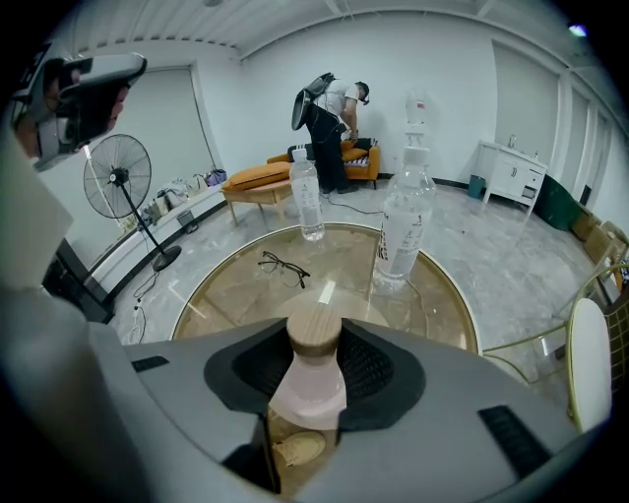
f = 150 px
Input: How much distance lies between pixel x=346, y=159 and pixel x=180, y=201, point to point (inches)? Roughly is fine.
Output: 96
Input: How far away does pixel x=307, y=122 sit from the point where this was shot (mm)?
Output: 1362
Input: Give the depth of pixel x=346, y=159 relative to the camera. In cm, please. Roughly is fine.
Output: 177
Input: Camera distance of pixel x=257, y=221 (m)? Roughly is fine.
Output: 1.65
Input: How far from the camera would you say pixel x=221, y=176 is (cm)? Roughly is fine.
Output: 220
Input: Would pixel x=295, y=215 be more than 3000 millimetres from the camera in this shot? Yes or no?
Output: No
